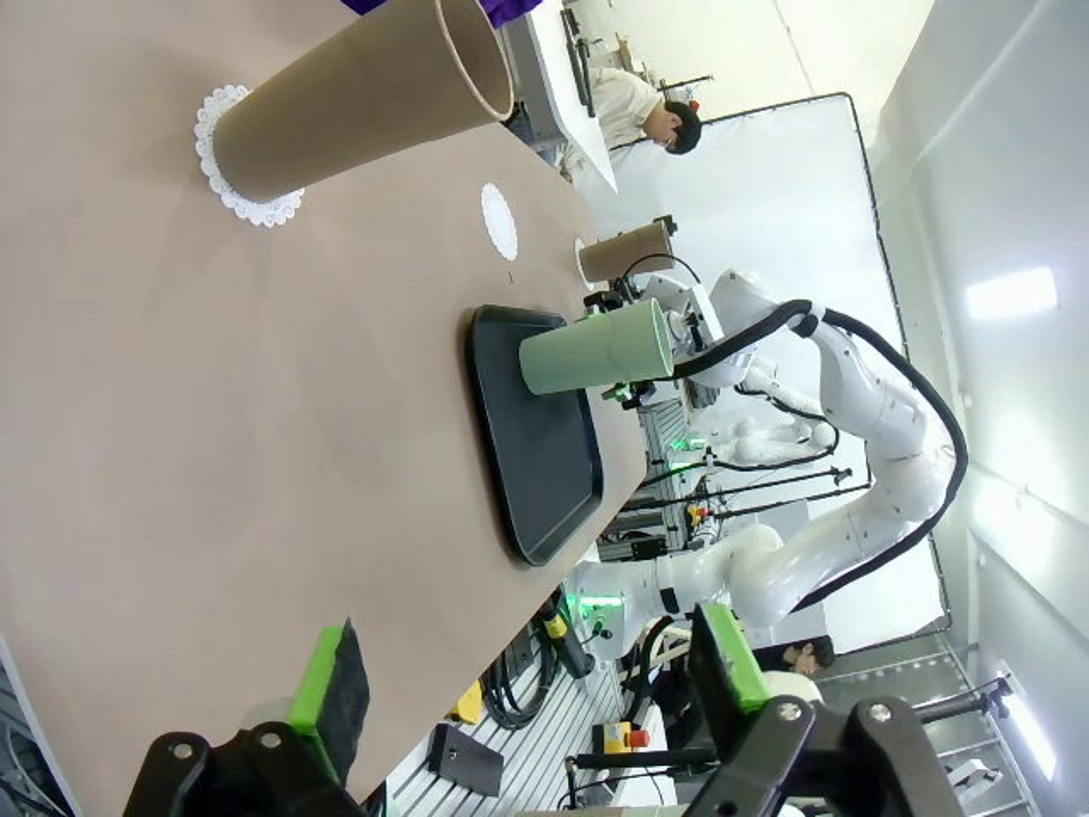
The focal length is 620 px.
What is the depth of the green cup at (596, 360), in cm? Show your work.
True span ~ 7.4 cm
Opposite edges: (588, 316), (601, 385)
Span in pixels = sqrt((601 - 588)**2 + (385 - 316)**2) = 70 px
Distance from the camera = focal length * true span / span in pixels = 620 * 7.4 / 70 = 65.5 cm
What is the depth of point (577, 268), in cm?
106.9
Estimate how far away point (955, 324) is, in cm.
318.7
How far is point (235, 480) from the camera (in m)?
0.282
